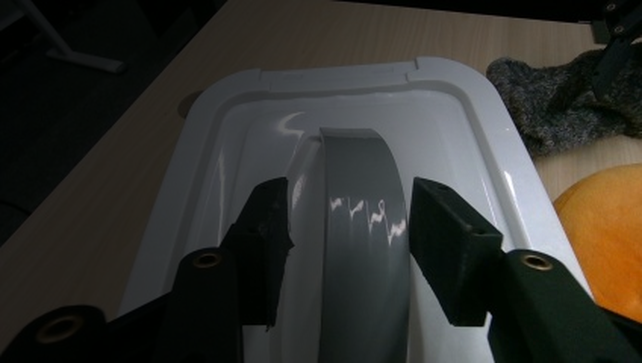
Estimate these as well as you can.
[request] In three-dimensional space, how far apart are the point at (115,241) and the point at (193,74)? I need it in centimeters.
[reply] Approximately 23.2 centimeters.
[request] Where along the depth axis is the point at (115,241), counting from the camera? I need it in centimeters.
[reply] Approximately 29.5 centimeters.
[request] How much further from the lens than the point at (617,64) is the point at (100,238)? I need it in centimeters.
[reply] Approximately 5.5 centimeters.
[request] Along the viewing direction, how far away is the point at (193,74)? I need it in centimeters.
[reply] Approximately 42.3 centimeters.
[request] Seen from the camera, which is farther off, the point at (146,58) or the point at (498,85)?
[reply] The point at (146,58).
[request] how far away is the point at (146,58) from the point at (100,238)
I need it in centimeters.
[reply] Approximately 167.5 centimeters.
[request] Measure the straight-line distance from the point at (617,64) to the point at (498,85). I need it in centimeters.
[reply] Approximately 8.8 centimeters.
